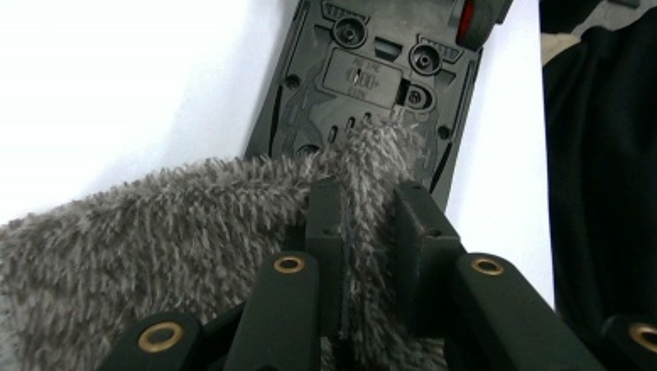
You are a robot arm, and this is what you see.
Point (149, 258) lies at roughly 9.4 centimeters from the camera.
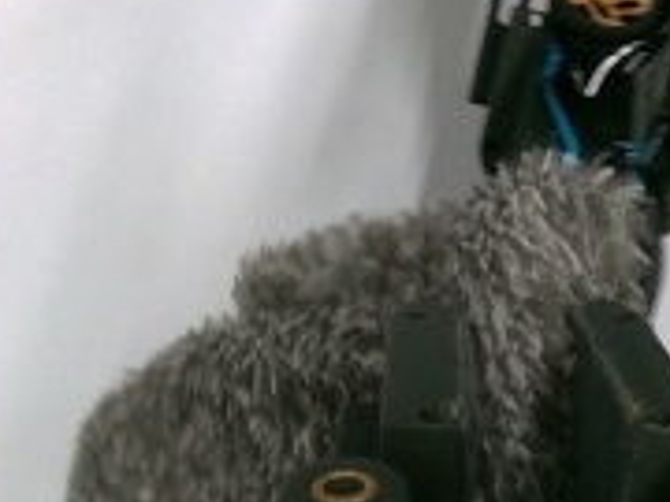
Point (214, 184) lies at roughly 21.6 centimeters from the camera.
